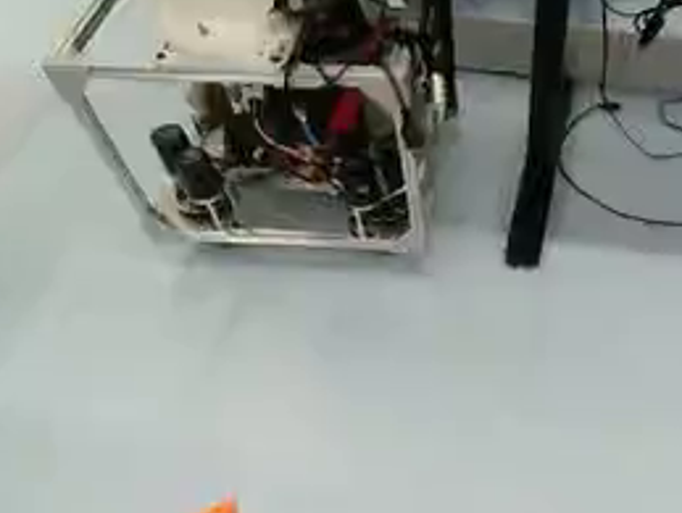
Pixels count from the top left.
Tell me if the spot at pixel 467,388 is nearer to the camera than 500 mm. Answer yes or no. no
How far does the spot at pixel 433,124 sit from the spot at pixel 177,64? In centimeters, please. 51.0
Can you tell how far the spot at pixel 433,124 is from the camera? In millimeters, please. 1263
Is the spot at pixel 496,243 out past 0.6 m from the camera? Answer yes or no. yes
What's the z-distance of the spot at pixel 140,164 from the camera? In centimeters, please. 148.4
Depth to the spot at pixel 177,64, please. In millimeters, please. 911
